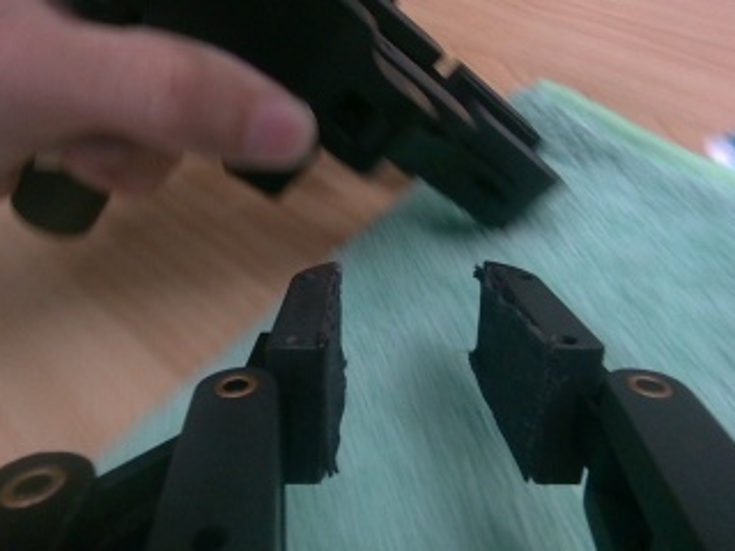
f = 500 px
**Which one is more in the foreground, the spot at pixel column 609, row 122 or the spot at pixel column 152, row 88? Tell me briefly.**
The spot at pixel column 152, row 88, I think.

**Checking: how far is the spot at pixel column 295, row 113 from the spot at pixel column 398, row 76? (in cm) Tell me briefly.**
Roughly 2.7cm.

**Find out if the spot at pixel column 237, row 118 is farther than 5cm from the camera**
Yes.

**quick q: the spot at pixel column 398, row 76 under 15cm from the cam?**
Yes.

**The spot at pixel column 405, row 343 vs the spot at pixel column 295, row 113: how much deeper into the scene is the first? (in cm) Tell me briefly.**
Around 4.5cm, I think.

